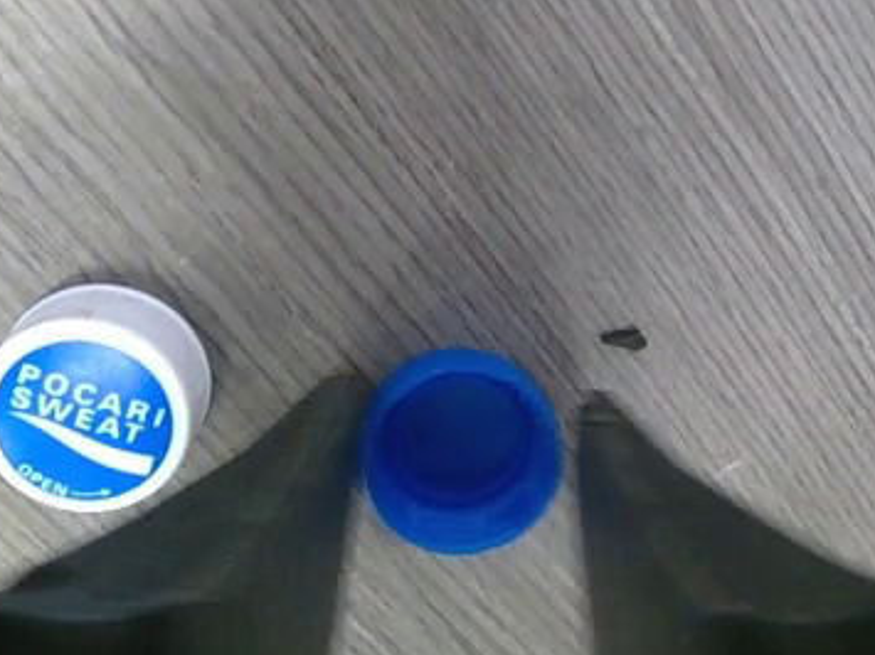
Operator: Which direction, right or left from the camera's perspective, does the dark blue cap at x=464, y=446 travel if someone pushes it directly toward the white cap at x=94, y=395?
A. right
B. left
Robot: B.
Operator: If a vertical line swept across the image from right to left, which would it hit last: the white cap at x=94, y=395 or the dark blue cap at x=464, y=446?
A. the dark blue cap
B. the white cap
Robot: B.
